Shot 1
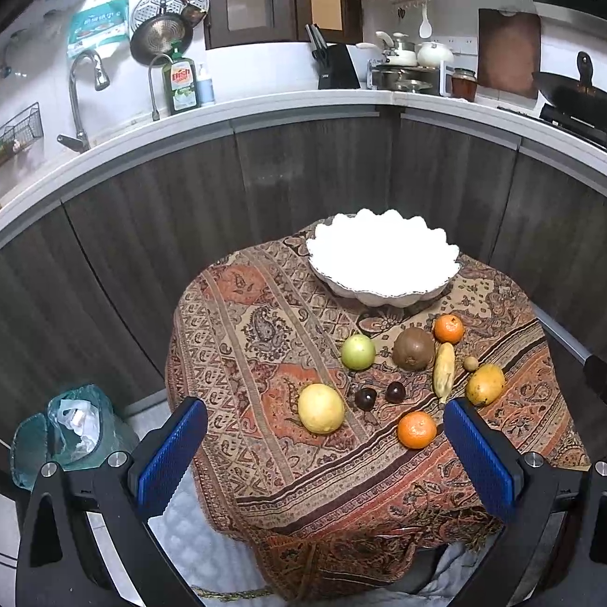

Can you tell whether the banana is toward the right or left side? right
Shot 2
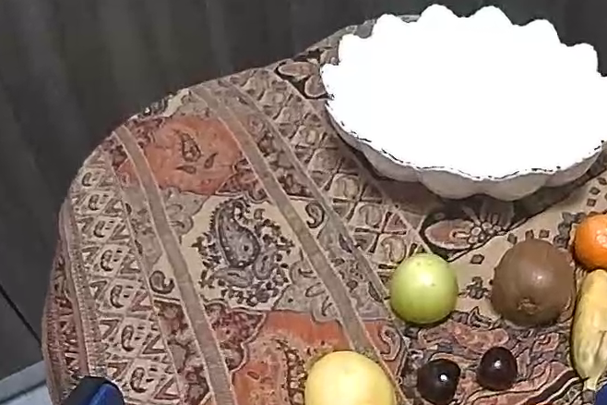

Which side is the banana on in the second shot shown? right
